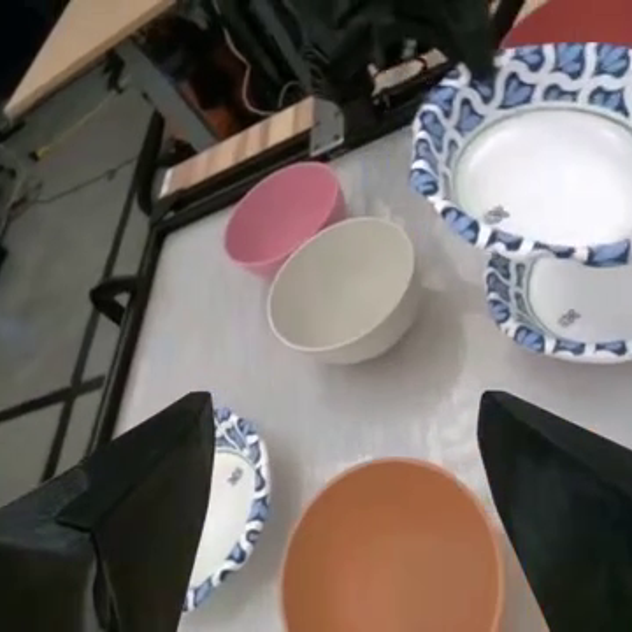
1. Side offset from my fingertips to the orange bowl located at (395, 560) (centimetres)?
right by 6.3
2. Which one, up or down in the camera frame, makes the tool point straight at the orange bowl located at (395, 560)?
down
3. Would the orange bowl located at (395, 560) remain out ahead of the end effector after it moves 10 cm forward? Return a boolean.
true
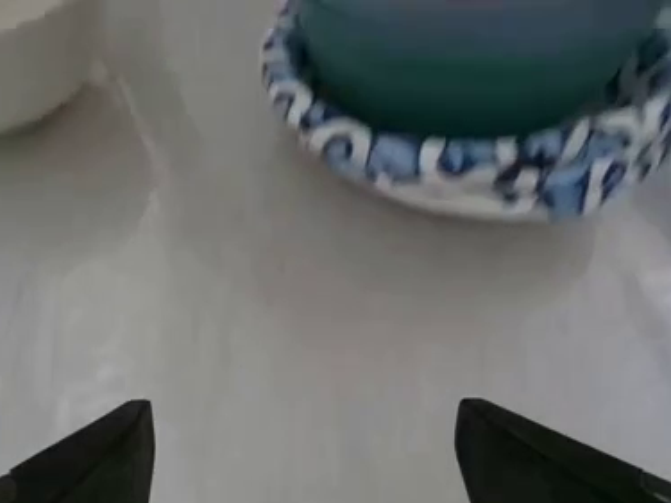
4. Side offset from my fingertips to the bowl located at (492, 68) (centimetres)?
right by 7.6
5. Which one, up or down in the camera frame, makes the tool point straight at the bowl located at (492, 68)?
up
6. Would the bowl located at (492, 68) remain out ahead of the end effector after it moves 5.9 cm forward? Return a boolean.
true
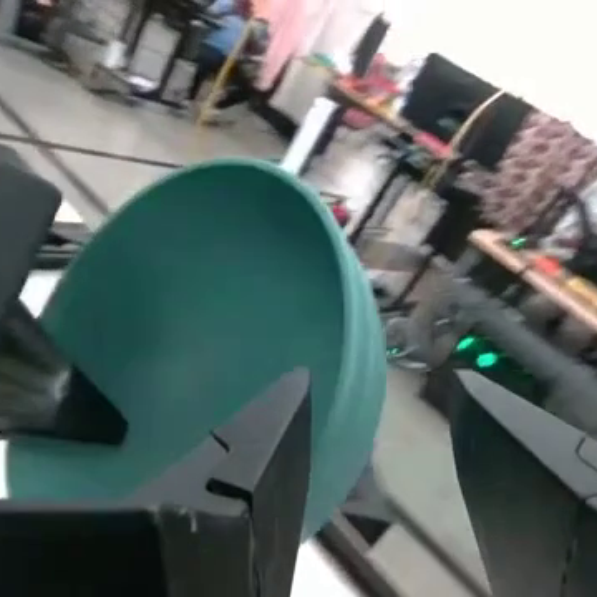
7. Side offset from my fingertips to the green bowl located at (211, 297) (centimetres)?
left by 6.3
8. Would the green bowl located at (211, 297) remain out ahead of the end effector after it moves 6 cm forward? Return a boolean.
true
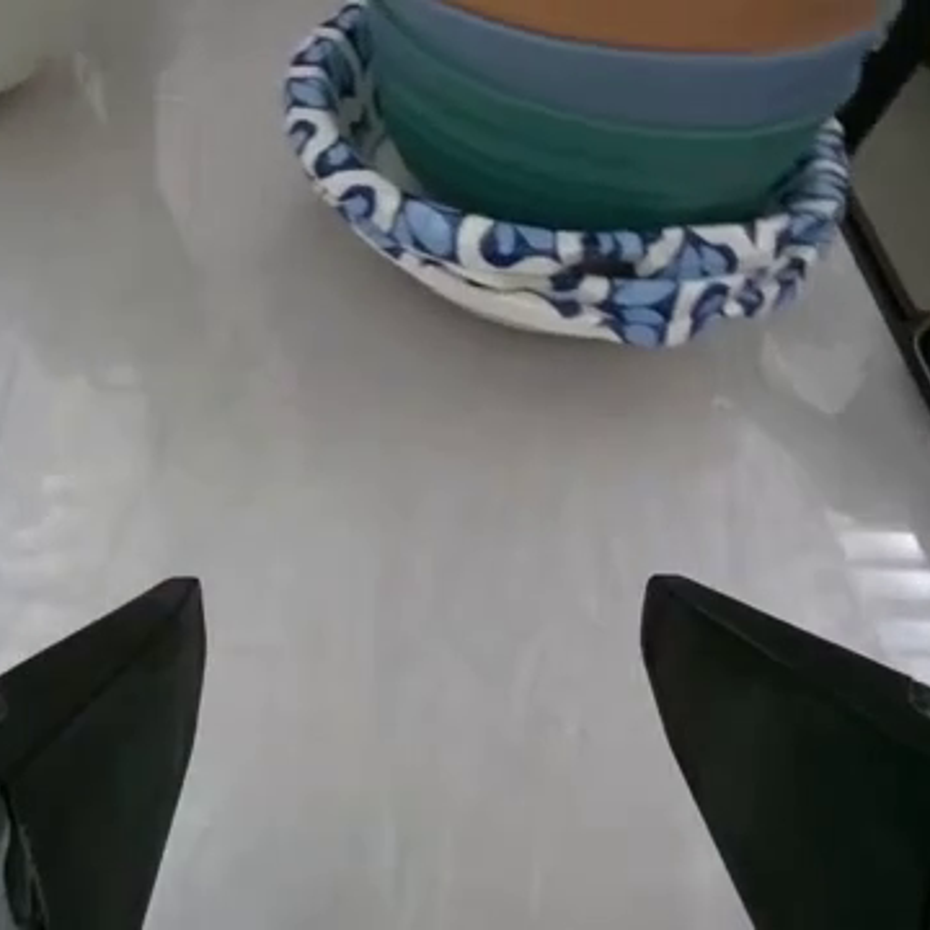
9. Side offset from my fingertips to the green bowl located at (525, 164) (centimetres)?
right by 4.0
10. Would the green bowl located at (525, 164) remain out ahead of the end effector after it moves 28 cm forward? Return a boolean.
false
